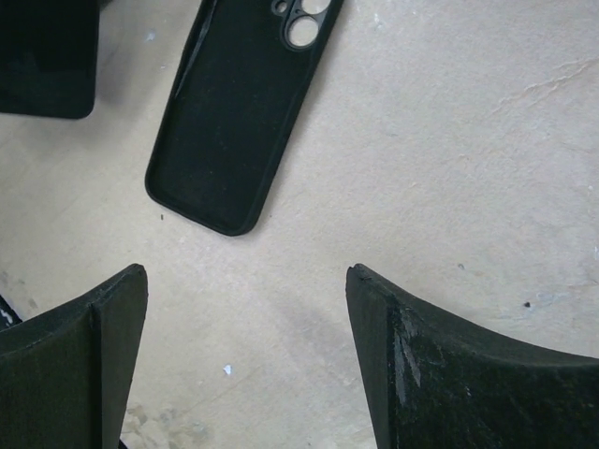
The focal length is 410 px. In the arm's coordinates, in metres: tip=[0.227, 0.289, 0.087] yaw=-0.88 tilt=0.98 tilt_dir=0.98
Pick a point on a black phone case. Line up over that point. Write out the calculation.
Black phone case: pixel (244, 72)
Going straight down, the gripper lands at: (305, 262)
Error right in the picture ≈ -0.031 m
Error up in the picture ≈ 0.106 m
Picture right, in the arm's axes = (cos(yaw), sin(yaw)) = (cos(-0.88), sin(-0.88)) = (0.637, -0.771)
Picture up, in the arm's axes = (-sin(yaw), cos(yaw)) = (0.771, 0.637)
Move = error right × picture right + error up × picture up = -0.031 × (0.637, -0.771) + 0.106 × (0.771, 0.637) = (0.062, 0.091) m
Goal = tip + move = (0.227, 0.289) + (0.062, 0.091) = (0.289, 0.380) m
Distance to move = √(0.062² + 0.091²) = 0.110 m
Lined up before moving (within 0.02 m)? 0.110 ≥ 0.02, so no
